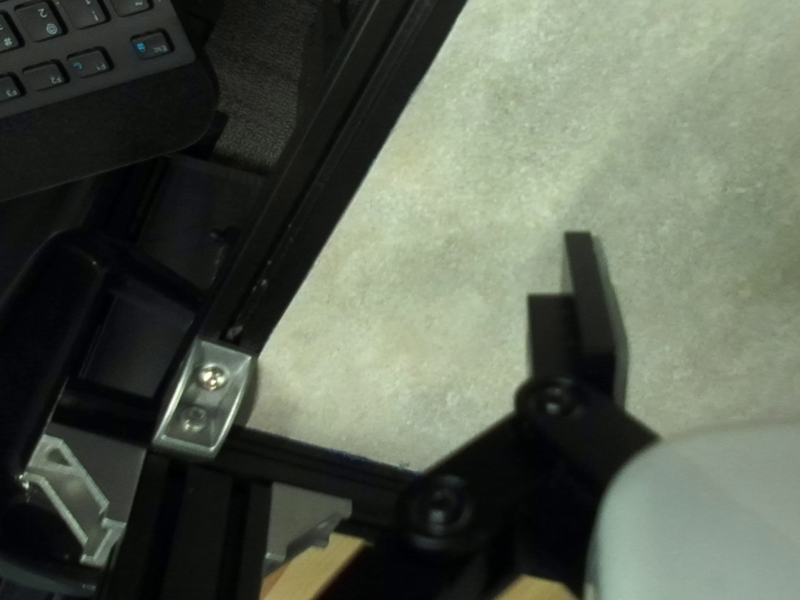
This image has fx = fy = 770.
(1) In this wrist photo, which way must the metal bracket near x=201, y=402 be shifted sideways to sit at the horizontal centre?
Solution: Right
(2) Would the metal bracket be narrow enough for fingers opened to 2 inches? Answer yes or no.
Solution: Yes
